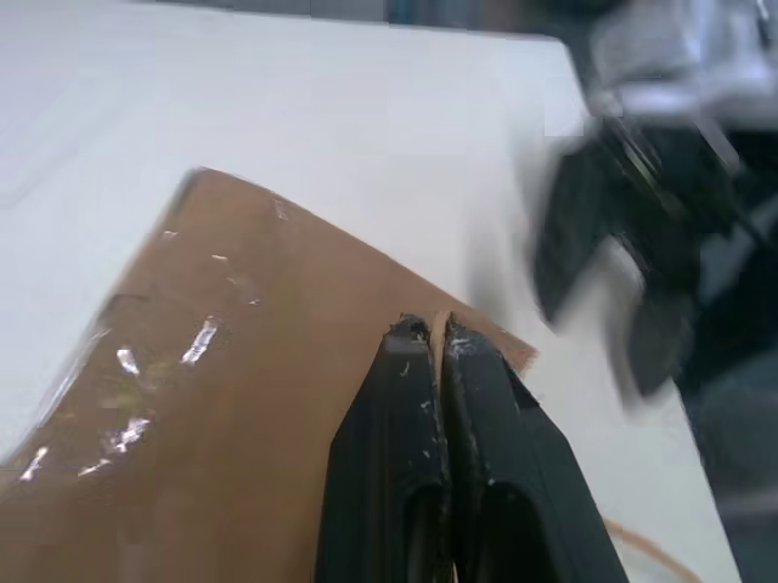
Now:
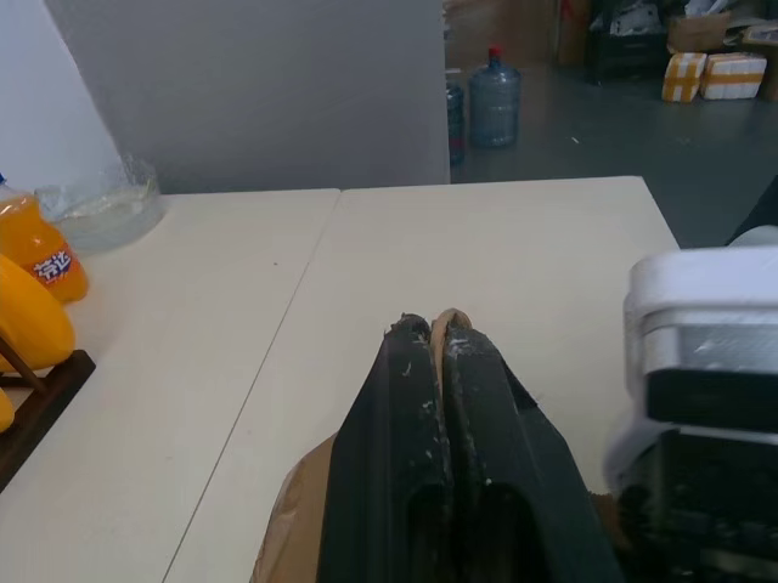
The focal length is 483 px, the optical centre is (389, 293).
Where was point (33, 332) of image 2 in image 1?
out of view
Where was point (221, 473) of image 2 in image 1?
out of view
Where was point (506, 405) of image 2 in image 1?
on the gripper
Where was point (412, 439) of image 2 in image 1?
on the gripper
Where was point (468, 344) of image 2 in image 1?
on the gripper
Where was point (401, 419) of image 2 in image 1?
on the gripper
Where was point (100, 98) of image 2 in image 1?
out of view
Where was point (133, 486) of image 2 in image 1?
out of view
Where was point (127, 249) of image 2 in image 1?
out of view
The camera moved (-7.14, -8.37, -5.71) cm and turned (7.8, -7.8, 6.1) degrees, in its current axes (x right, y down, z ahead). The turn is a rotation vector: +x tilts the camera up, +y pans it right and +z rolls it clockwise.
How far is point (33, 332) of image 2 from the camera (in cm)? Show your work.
Same point in image 1: out of view, so can't triangulate
Depth by eye ≈ 40.1 cm
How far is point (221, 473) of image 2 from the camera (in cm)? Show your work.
Same point in image 1: out of view, so can't triangulate
Depth by eye ≈ 34.7 cm
